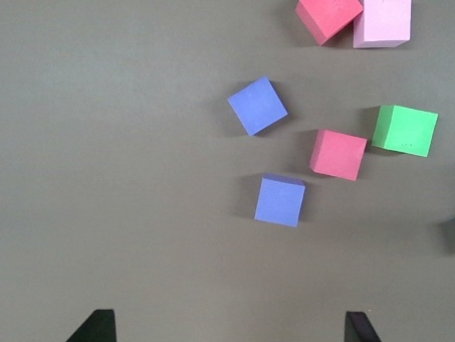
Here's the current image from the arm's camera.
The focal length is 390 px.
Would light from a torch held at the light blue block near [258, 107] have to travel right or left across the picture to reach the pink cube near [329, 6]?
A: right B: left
A: right
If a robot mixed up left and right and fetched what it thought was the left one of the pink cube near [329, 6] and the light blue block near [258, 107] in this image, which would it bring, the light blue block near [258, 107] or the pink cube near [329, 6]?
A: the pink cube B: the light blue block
A: the pink cube
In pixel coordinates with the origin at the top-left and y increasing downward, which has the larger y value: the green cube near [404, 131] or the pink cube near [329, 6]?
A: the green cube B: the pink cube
A: the green cube
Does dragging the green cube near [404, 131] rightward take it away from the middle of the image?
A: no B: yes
B: yes
